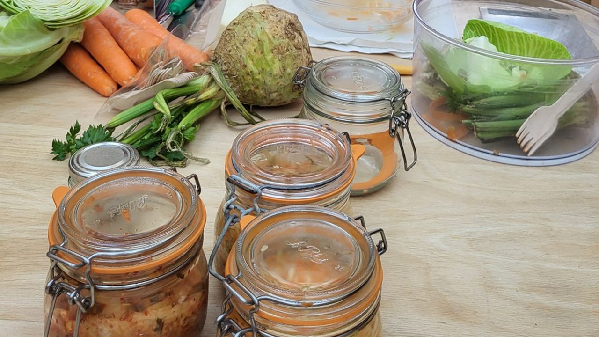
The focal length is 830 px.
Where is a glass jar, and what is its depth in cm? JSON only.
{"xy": [283, 174], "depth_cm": 57.6}
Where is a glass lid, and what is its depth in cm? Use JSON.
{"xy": [129, 214], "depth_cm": 53.2}
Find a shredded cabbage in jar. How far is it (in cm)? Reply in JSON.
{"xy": [141, 309], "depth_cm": 52.9}
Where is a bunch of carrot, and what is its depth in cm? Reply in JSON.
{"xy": [121, 48], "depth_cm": 103.2}
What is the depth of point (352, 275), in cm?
49.0
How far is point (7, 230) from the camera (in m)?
0.707
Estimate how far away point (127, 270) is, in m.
0.502
